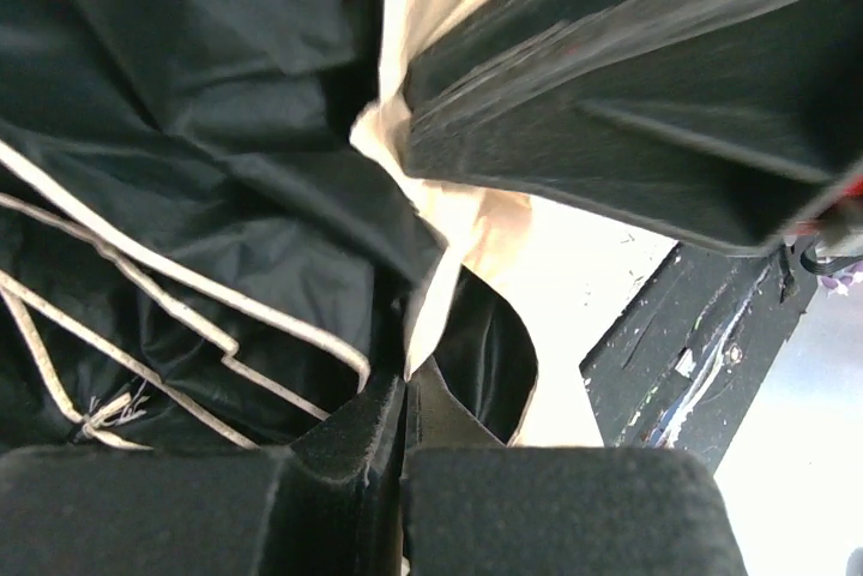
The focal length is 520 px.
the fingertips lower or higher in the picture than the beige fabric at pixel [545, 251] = lower
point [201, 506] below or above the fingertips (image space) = below
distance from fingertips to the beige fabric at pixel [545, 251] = 73 mm
